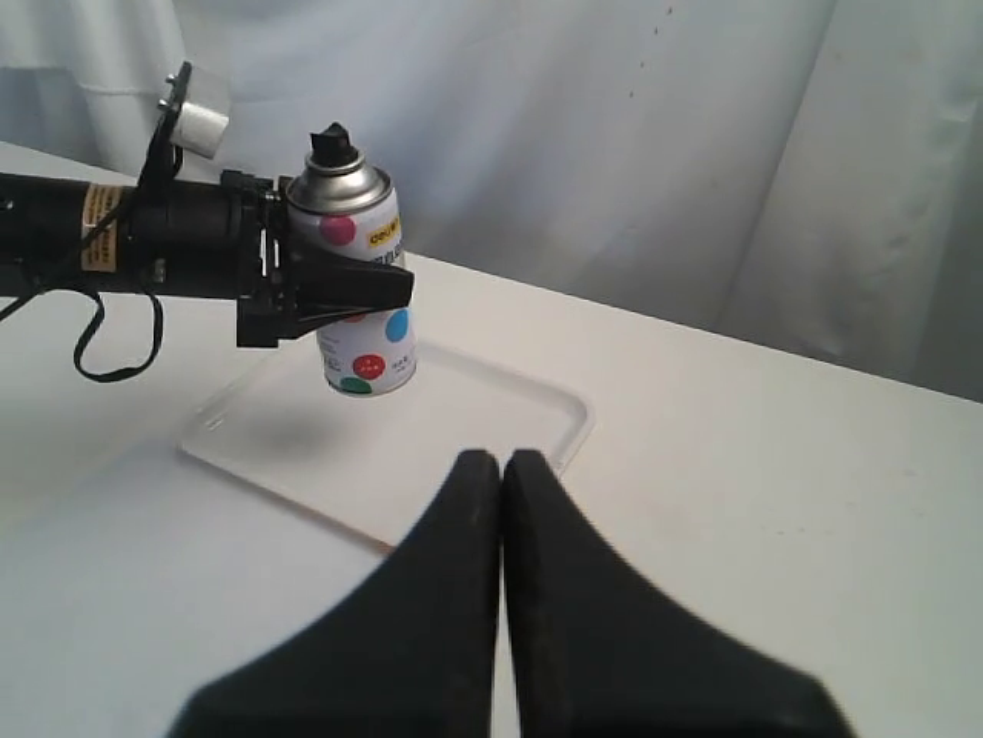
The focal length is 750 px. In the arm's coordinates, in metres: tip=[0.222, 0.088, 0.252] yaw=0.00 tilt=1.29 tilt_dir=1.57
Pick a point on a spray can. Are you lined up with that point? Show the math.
Spray can: at (343, 206)
Spot straight below the gripper: below the picture
Gap right in the picture ≈ -0.071 m
Gap up in the picture ≈ 0.260 m
Picture right, in the arm's axes = (cos(yaw), sin(yaw)) = (cos(0.00), sin(0.00)) = (1.000, 0.000)
Picture up, in the arm's axes = (-sin(yaw), cos(yaw)) = (0.000, 1.000)
Move = gap right · picture right + gap up · picture up = -0.071 · (1.000, 0.000) + 0.260 · (0.000, 1.000) = (-0.071, 0.260) m
Target = tip + move = (0.222, 0.088) + (-0.071, 0.260) = (0.151, 0.348) m
Length of the move = √((-0.071)² + 0.260²) = 0.270 m
Lined up (within 0.02 m)? 0.270 ≥ 0.02, so no
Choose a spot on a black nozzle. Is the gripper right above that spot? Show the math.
Black nozzle: at (332, 146)
Spot straight below the gripper: below the picture
Gap right in the picture ≈ -0.076 m
Gap up in the picture ≈ 0.276 m
Picture right, in the arm's axes = (cos(yaw), sin(yaw)) = (cos(0.00), sin(0.00)) = (1.000, 0.000)
Picture up, in the arm's axes = (-sin(yaw), cos(yaw)) = (0.000, 1.000)
Move = gap right · picture right + gap up · picture up = -0.076 · (1.000, 0.000) + 0.276 · (0.000, 1.000) = (-0.076, 0.276) m
Target = tip + move = (0.222, 0.088) + (-0.076, 0.276) = (0.146, 0.364) m
Length of the move = √((-0.076)² + 0.276²) = 0.286 m
Lined up (within 0.02 m)? 0.286 ≥ 0.02, so no
